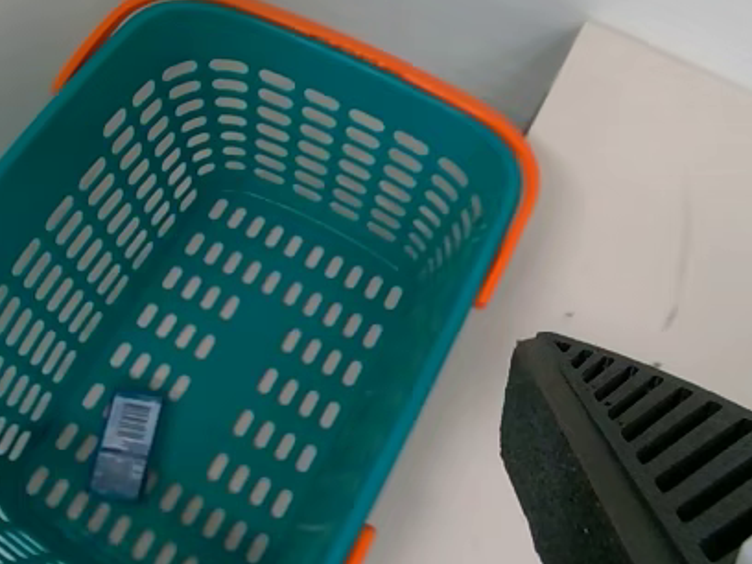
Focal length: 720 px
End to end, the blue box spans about 7.4 cm.
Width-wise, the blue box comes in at 3.6 cm.
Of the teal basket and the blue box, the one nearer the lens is the teal basket.
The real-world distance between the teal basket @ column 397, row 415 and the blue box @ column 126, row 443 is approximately 23.9 cm.
